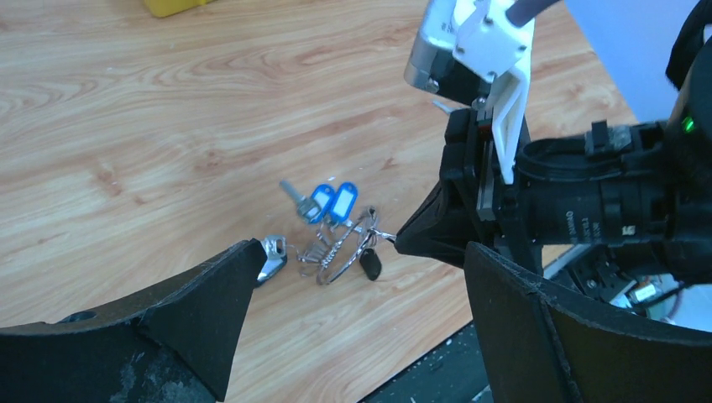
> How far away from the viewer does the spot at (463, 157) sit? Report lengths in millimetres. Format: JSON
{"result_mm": 176}
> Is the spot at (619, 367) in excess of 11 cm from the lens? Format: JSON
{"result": false}
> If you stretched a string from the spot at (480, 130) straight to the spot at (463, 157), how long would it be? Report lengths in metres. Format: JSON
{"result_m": 0.018}
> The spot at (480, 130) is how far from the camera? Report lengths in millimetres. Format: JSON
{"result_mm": 180}
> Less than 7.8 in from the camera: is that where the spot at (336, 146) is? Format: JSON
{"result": false}
